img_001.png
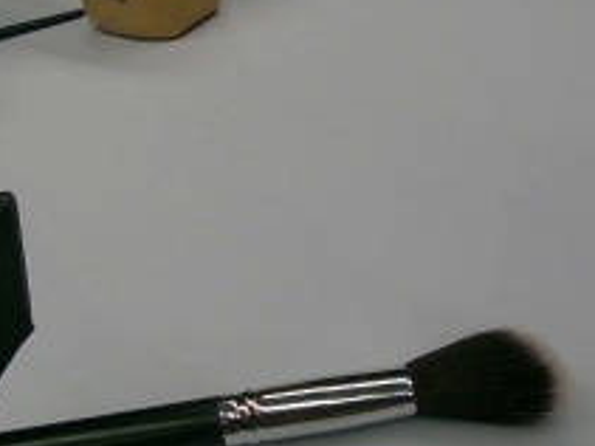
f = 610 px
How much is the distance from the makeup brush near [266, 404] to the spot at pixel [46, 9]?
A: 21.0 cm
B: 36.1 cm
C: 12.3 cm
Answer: B: 36.1 cm
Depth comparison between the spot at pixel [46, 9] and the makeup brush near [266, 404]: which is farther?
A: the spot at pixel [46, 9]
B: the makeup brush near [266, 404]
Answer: A: the spot at pixel [46, 9]
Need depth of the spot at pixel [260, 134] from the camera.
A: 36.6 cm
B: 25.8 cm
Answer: B: 25.8 cm
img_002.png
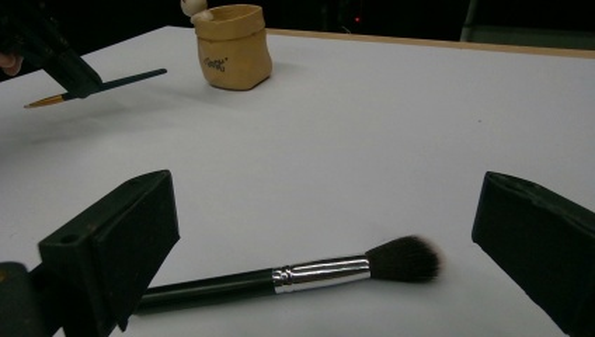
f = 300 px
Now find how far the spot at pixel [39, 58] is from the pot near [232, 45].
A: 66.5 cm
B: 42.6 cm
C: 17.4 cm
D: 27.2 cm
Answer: C: 17.4 cm
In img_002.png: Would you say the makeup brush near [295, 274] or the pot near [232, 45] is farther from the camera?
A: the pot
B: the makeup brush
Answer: A: the pot
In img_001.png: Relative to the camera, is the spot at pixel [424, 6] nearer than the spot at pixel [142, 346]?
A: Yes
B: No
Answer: B: No
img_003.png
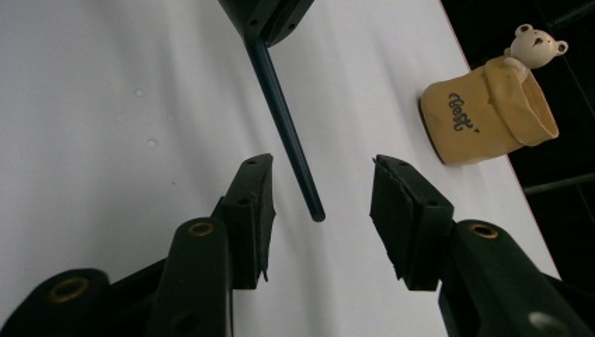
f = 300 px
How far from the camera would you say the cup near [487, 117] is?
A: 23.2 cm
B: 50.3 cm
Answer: A: 23.2 cm
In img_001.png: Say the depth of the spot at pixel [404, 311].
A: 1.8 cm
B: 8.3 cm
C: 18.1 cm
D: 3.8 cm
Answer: C: 18.1 cm
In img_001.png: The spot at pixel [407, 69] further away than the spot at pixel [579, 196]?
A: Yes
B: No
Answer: A: Yes
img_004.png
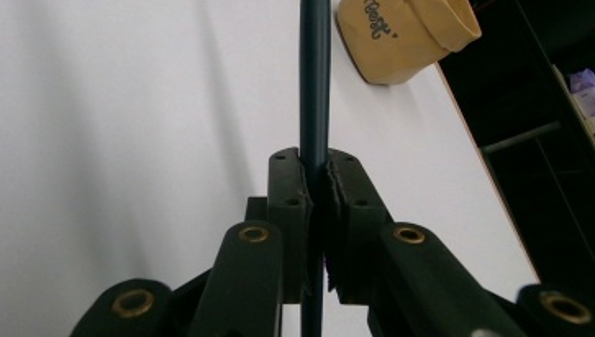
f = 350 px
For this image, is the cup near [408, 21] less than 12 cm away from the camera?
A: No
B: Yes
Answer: A: No
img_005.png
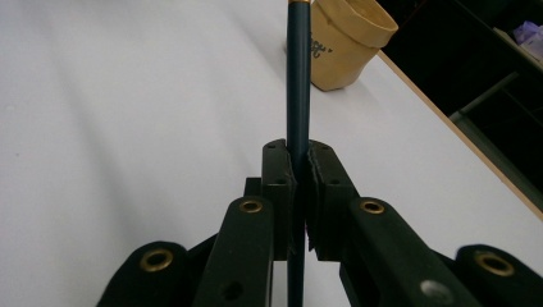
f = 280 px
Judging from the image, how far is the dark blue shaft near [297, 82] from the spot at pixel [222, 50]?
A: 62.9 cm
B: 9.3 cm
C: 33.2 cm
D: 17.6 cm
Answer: D: 17.6 cm
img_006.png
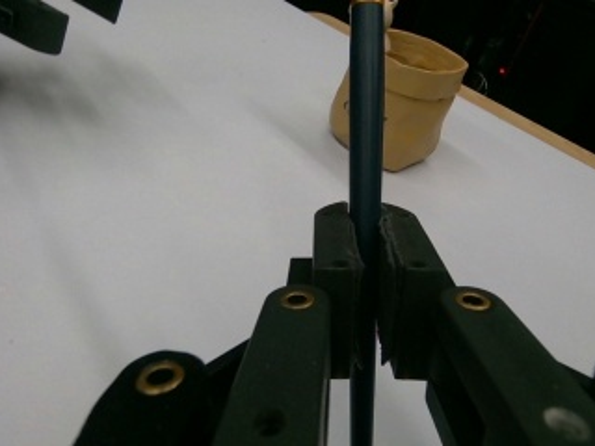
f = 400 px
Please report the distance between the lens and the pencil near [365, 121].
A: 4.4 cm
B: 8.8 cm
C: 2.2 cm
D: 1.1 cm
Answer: B: 8.8 cm
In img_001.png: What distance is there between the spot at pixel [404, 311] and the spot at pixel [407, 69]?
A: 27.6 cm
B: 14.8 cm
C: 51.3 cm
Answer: B: 14.8 cm
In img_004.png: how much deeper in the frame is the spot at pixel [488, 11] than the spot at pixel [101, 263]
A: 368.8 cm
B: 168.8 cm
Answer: B: 168.8 cm
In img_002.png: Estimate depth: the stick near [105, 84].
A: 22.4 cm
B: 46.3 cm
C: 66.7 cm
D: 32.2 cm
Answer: D: 32.2 cm
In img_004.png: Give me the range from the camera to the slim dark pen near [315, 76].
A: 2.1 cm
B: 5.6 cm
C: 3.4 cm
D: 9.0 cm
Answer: D: 9.0 cm
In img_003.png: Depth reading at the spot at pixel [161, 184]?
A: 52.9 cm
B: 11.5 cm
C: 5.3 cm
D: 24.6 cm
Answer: B: 11.5 cm
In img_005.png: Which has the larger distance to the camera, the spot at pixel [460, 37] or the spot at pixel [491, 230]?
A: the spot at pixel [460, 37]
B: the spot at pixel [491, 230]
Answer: A: the spot at pixel [460, 37]
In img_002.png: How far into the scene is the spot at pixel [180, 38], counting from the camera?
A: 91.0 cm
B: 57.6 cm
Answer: B: 57.6 cm
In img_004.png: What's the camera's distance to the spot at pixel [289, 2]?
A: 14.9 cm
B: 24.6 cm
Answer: B: 24.6 cm
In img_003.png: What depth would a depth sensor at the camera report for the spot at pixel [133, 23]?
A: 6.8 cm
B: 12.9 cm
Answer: B: 12.9 cm
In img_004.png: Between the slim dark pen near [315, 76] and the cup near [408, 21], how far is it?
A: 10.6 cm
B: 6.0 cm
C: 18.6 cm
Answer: C: 18.6 cm
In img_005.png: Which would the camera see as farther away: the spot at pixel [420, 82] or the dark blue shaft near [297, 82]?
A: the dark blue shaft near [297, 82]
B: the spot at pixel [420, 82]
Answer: B: the spot at pixel [420, 82]
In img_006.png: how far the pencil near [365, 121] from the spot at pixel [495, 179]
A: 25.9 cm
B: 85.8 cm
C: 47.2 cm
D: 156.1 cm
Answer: A: 25.9 cm
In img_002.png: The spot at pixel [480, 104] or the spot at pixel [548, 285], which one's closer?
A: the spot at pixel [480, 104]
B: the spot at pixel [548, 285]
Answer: B: the spot at pixel [548, 285]
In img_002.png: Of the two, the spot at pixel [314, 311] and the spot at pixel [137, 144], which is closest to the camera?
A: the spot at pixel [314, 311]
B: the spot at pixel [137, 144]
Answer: A: the spot at pixel [314, 311]
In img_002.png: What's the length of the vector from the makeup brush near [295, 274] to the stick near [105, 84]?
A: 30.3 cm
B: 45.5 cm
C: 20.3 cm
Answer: A: 30.3 cm
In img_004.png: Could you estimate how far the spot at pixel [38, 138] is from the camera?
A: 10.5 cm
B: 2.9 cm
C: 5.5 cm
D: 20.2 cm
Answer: A: 10.5 cm
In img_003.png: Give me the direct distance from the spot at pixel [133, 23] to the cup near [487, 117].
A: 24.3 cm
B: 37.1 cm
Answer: A: 24.3 cm
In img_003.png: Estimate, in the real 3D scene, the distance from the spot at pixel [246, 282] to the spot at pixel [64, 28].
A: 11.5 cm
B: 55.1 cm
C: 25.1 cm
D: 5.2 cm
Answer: A: 11.5 cm
